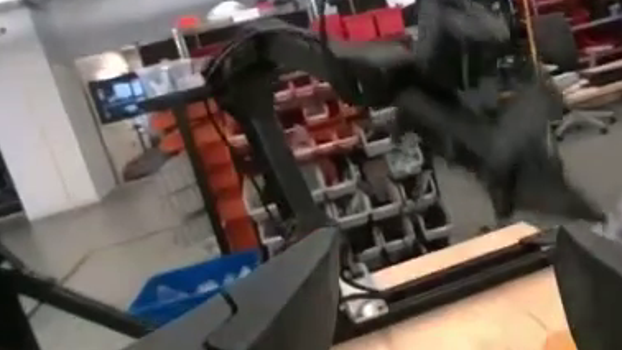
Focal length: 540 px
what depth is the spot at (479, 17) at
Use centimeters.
43.4

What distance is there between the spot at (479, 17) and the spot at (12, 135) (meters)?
5.652

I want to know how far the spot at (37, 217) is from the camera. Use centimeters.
558.3

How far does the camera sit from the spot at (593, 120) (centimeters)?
438.9

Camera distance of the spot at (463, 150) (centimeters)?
45.3

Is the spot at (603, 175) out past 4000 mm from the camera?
No

